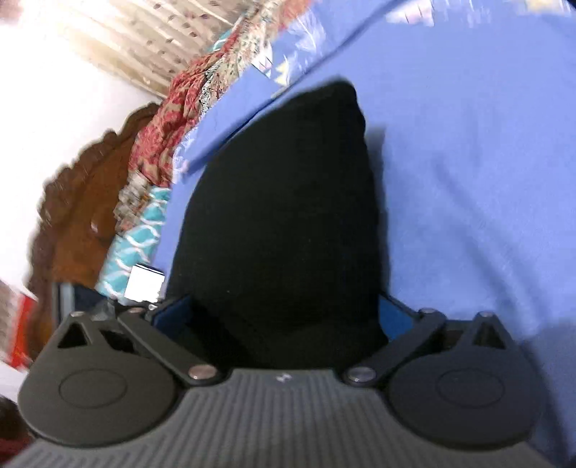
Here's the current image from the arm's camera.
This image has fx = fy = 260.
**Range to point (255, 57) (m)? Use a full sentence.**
The image puts point (255, 57) at a depth of 0.57 meters.

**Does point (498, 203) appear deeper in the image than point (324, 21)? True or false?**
false

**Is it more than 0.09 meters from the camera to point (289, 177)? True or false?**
true

